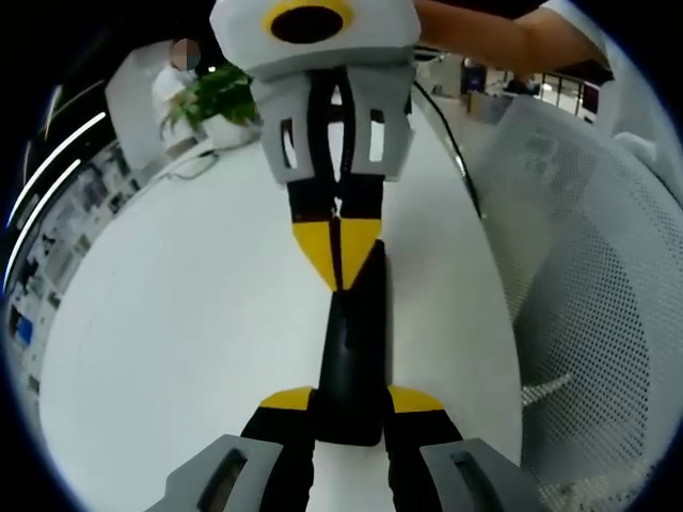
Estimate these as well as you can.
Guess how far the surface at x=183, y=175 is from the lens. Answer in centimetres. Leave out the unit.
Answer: 49.1
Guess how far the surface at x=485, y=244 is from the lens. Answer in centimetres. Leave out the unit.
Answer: 19.1
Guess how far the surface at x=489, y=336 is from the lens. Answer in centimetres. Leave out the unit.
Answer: 13.6
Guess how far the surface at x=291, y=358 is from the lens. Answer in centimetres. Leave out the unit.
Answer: 14.3
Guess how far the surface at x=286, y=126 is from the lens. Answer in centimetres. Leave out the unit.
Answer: 9.4
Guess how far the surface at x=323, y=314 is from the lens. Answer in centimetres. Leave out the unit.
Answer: 16.4
